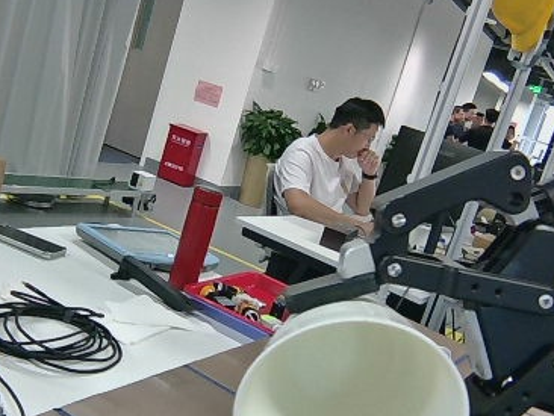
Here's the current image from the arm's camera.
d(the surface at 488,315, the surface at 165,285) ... 44 in
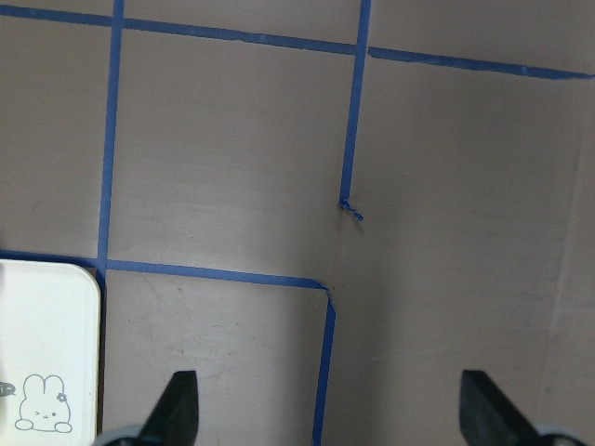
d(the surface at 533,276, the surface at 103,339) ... 18 in
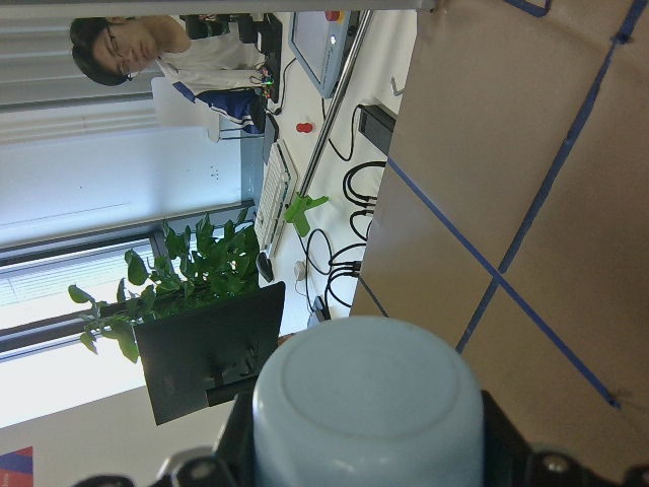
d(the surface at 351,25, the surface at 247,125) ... 39 in
